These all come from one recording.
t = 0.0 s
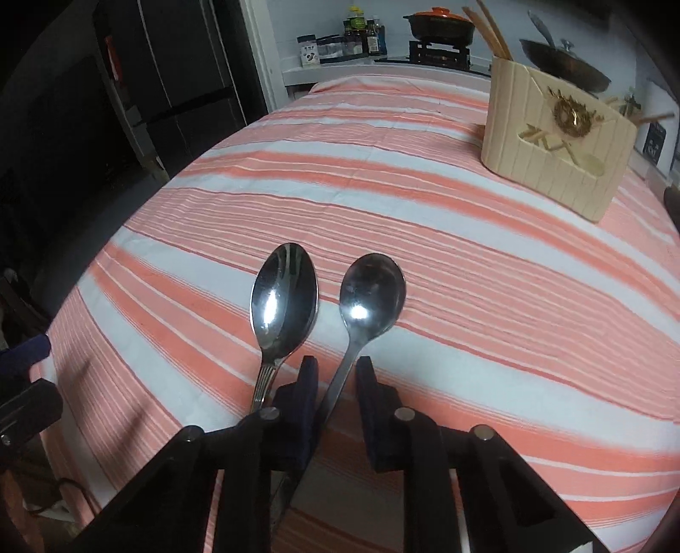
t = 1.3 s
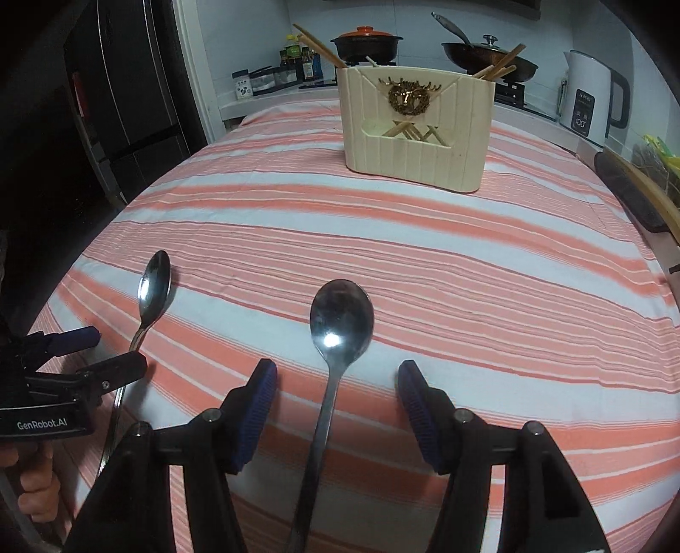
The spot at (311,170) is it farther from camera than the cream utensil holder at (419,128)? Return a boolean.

true

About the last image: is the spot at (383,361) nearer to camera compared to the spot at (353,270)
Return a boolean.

true

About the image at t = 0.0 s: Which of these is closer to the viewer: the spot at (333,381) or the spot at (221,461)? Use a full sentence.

In the depth comparison of the spot at (333,381) and the spot at (221,461), the closer one is the spot at (221,461).

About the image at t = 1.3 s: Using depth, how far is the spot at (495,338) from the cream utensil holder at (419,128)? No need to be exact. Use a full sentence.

The 3D distance between the spot at (495,338) and the cream utensil holder at (419,128) comes to 20 cm.

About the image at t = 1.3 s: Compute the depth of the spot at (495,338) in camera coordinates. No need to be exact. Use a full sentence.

In camera coordinates, the spot at (495,338) has a depth of 13 cm.

